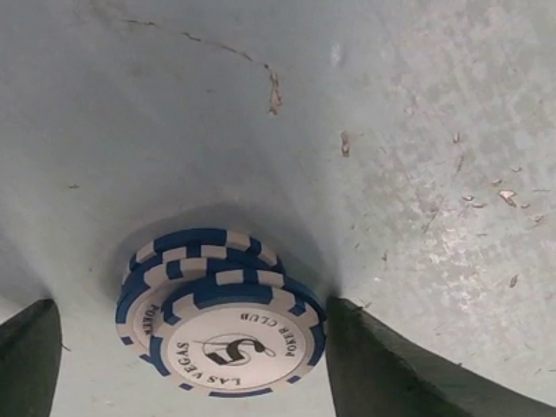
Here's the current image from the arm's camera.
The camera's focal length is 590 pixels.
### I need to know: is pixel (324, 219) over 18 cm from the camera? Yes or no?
no

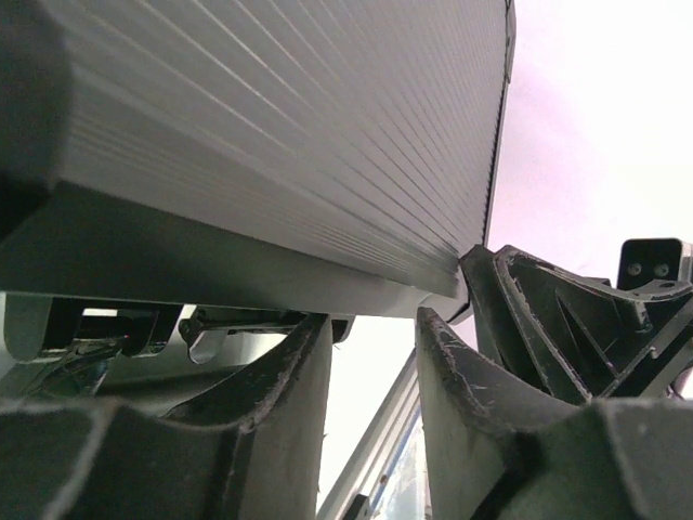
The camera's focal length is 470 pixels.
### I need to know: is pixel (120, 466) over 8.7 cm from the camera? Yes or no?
no

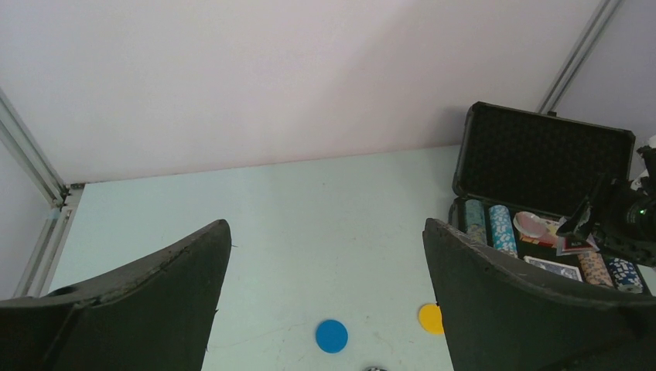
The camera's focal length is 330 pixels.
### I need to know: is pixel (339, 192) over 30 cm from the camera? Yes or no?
yes

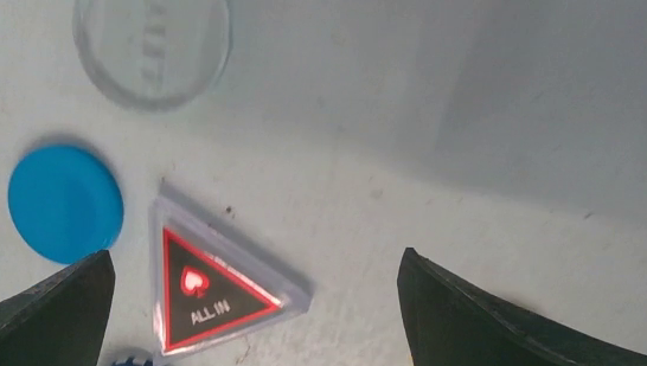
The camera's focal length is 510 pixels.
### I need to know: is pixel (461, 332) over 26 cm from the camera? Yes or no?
no

